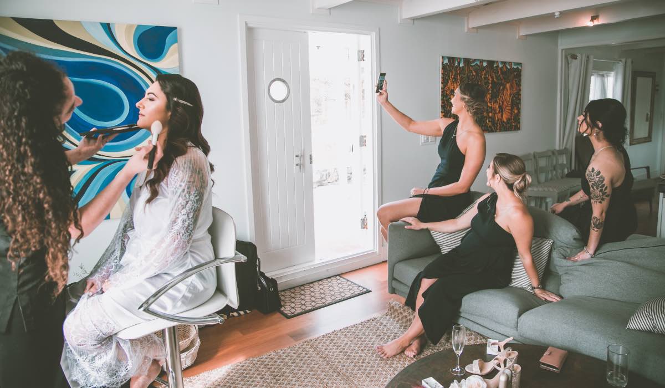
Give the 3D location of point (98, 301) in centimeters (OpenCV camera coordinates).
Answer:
(-87, 40, 177)

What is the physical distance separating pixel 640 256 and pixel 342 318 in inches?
75.8

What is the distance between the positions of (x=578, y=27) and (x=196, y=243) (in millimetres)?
5647

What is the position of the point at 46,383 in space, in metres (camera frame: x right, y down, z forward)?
(-1.04, 0.69, 1.73)

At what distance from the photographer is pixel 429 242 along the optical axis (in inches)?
138

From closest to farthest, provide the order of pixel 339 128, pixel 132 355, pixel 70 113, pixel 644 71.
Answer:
pixel 70 113 → pixel 132 355 → pixel 339 128 → pixel 644 71

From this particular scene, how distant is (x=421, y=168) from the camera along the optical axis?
16.4ft

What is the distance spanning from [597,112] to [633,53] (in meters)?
6.56

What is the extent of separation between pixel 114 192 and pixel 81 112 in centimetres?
163

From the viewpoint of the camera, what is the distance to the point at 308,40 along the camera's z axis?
403 cm

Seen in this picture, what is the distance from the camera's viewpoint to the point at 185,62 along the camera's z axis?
11.1 ft

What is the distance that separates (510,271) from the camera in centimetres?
294

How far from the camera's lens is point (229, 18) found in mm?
3543

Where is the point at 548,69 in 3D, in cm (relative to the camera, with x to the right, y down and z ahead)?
(295, -169, 646)

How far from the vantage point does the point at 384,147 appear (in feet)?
15.2

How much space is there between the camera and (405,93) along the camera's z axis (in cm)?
474

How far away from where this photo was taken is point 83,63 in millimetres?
3002

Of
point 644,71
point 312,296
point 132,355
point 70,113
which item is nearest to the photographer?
point 70,113

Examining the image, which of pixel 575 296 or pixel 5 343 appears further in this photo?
pixel 575 296

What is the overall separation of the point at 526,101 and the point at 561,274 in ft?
12.7

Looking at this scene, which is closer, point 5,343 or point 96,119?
point 5,343

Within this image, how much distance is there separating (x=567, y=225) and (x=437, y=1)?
2.33 meters

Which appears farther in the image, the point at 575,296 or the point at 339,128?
the point at 339,128
